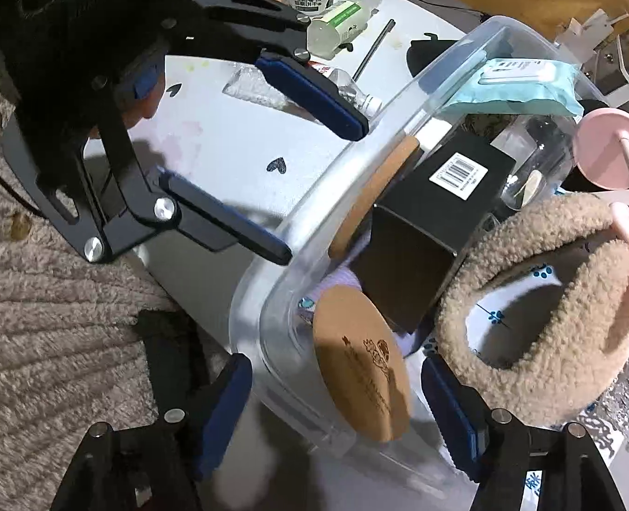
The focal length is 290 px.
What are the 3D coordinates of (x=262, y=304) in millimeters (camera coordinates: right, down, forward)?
(-23, 21, 122)

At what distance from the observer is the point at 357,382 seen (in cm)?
13.0

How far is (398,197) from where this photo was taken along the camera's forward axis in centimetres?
12.5

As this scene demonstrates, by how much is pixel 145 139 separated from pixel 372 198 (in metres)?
0.404

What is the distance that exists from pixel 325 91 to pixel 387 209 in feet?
0.194

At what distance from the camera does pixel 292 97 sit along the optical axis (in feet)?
0.389

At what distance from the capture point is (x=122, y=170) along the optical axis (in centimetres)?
7.7

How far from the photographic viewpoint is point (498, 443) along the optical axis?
0.052 metres

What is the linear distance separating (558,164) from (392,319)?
216mm

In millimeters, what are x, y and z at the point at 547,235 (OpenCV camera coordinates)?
(122, -14, 114)

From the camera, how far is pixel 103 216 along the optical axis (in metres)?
0.078

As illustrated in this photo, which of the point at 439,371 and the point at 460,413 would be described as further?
the point at 439,371

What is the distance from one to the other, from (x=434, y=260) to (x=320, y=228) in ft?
0.176

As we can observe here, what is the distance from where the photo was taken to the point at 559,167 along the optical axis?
0.182m

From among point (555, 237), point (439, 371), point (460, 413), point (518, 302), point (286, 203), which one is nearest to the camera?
point (460, 413)

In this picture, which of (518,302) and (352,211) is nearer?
(352,211)

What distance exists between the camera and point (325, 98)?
0.365ft

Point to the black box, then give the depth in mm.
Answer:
(433, 207), 120 mm

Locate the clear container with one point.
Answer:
(261, 290)

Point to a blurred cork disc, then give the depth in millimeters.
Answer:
(362, 364), 139 millimeters
